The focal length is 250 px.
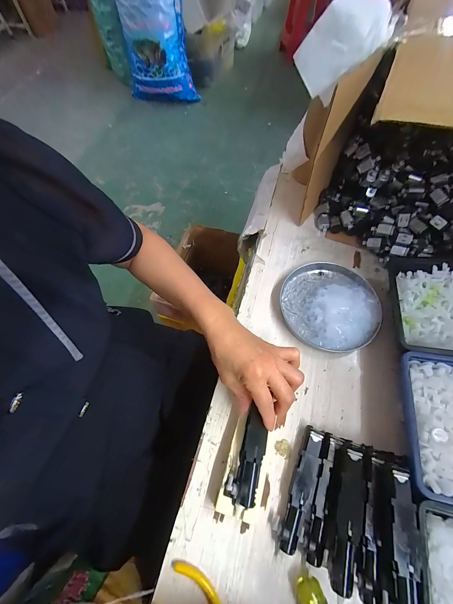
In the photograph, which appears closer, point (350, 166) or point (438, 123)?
point (438, 123)

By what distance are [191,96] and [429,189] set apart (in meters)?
2.318

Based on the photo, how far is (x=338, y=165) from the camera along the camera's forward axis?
1.380 feet

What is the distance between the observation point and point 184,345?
48.7cm

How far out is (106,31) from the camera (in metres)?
1.884

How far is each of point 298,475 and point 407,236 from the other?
374 mm

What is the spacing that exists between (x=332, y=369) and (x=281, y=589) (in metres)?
0.235

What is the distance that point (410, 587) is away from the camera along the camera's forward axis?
0.690 feet

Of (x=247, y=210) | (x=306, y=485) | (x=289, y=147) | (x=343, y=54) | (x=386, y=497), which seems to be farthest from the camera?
(x=247, y=210)

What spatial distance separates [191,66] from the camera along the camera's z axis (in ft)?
6.698

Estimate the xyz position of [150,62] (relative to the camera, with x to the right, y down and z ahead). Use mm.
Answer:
(-559, -1766, 1830)

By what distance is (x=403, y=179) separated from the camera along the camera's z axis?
0.386 meters

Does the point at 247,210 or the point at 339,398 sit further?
the point at 247,210

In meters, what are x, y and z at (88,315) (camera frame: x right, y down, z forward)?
(-0.134, 0.013, 0.242)

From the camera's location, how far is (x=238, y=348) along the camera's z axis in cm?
26.6

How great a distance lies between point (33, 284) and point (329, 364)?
0.347 meters

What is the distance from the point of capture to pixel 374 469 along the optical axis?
261mm

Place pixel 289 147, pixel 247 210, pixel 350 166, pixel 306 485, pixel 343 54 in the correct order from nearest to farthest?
pixel 306 485 < pixel 343 54 < pixel 350 166 < pixel 289 147 < pixel 247 210

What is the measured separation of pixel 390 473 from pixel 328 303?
8.25 inches

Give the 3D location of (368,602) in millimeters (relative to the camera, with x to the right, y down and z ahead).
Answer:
(126, 267, 221)

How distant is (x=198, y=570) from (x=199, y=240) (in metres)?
0.734

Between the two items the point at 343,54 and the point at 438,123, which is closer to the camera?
the point at 438,123

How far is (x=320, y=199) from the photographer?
458mm
